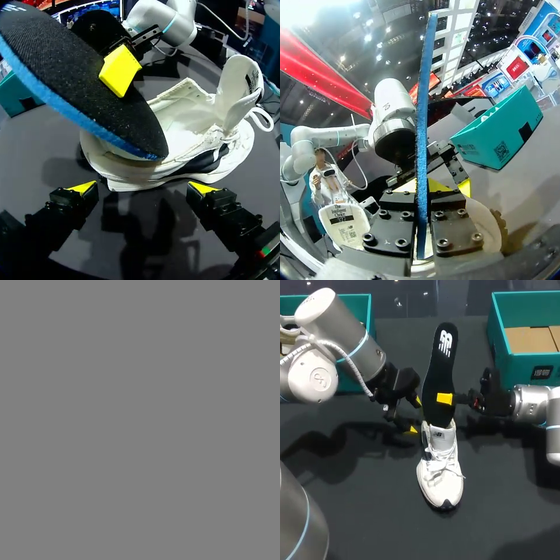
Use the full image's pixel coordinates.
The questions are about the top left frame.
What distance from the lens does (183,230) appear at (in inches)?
5.42

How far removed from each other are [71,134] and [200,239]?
30.1cm

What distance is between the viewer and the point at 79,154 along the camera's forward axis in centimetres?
20.1

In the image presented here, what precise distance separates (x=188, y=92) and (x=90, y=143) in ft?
0.37

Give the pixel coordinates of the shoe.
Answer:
[198,134]

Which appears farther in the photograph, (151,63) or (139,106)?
(151,63)

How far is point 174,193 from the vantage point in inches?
6.68

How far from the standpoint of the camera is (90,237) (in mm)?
130

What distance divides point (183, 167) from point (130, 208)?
0.332ft

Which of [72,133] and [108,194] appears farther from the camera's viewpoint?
[72,133]

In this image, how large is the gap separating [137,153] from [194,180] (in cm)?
15.0

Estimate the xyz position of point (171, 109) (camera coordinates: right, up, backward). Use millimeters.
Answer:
(38, 37, -142)

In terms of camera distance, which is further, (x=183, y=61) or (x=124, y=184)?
(x=183, y=61)

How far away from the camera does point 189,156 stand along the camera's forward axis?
100mm

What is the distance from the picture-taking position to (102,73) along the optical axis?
2.43 inches

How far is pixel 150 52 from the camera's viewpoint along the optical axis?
1.484 feet

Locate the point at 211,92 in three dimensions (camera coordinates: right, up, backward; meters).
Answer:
(0.208, 0.139, -0.300)

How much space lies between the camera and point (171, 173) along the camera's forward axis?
0.12m
